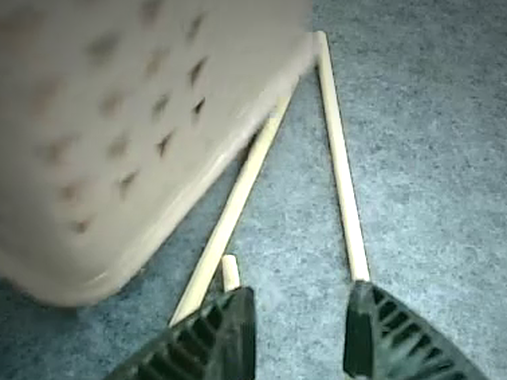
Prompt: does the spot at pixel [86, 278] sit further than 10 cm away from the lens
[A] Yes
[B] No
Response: [A] Yes

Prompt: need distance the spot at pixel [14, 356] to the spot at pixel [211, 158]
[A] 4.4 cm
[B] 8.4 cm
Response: [B] 8.4 cm

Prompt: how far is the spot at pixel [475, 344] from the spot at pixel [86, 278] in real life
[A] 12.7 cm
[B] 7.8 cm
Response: [A] 12.7 cm

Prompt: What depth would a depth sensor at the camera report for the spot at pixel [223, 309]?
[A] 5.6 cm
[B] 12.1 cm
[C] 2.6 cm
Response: [B] 12.1 cm

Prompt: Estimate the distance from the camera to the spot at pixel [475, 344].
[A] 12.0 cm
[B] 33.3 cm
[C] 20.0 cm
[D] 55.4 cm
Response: [C] 20.0 cm

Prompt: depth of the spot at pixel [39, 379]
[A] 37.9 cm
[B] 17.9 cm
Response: [B] 17.9 cm

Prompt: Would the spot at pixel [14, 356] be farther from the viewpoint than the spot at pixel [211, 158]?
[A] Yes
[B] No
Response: [B] No

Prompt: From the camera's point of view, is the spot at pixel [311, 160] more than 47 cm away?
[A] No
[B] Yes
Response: [A] No

